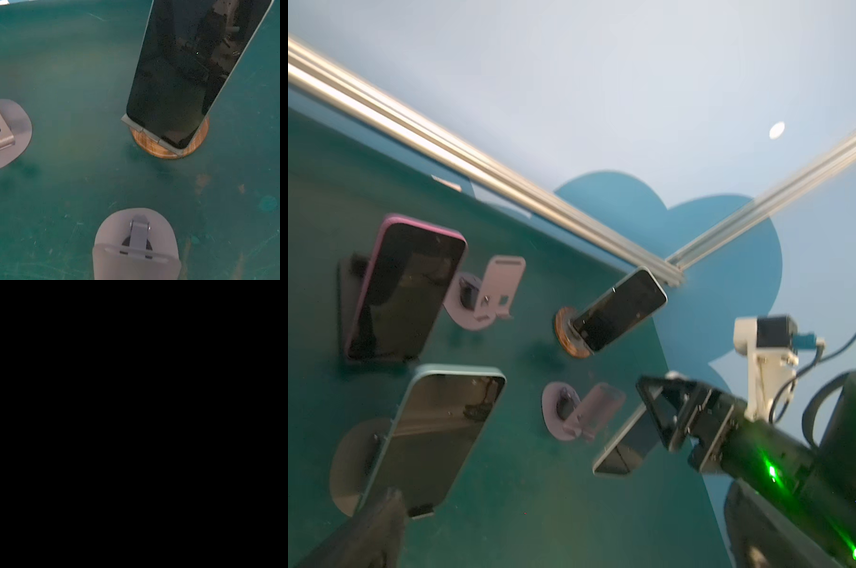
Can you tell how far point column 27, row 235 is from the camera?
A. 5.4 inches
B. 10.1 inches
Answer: B
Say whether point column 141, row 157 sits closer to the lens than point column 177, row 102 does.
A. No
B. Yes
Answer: A
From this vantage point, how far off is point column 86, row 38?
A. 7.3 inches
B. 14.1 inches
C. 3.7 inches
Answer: B
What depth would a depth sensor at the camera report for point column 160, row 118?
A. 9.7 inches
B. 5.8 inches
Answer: A
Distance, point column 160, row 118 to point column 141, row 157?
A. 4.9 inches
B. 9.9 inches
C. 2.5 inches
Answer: C
